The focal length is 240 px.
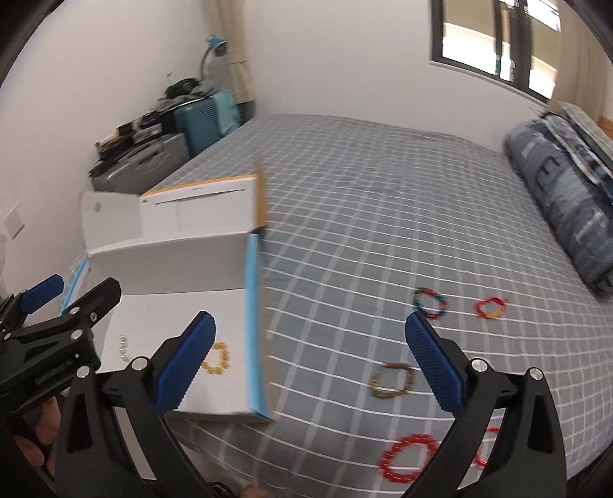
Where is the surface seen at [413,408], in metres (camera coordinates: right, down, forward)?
(0.129, 0.205, 0.233)

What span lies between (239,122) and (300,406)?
4.416ft

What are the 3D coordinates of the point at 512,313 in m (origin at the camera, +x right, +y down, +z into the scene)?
(0.376, 0.122, 0.316)

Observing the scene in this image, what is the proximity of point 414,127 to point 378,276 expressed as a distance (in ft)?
3.163

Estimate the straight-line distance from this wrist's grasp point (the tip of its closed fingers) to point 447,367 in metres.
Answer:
0.078

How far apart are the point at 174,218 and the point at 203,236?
27.5 cm

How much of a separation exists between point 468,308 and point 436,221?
10.79 inches

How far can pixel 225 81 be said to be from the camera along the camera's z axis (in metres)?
1.013

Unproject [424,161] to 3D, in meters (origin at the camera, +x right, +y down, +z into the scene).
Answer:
(0.438, -0.348, 0.810)

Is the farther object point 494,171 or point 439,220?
point 494,171

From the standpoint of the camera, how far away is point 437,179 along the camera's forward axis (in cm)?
72.3

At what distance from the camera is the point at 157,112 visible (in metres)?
0.776

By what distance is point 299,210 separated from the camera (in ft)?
1.876

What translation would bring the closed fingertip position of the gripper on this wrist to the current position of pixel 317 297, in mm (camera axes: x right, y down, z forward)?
(6, 40, 244)

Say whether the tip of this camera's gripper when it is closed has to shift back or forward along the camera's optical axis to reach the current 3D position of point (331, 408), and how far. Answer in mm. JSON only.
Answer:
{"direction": "forward", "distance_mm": 115}

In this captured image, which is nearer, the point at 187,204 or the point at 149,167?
the point at 187,204

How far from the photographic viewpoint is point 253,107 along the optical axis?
3.909ft

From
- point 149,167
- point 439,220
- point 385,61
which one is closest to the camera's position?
point 439,220

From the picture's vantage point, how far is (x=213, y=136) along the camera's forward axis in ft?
3.321

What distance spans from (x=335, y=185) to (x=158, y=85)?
3.511 feet

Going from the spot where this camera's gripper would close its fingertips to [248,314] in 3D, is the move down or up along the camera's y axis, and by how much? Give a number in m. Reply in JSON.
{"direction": "down", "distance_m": 0.028}

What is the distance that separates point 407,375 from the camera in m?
0.269

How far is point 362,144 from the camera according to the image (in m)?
0.901

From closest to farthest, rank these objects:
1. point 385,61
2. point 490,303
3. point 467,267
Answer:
point 490,303, point 467,267, point 385,61

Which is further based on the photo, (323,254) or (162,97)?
(162,97)

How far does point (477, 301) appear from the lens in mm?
346

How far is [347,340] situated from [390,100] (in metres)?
1.116
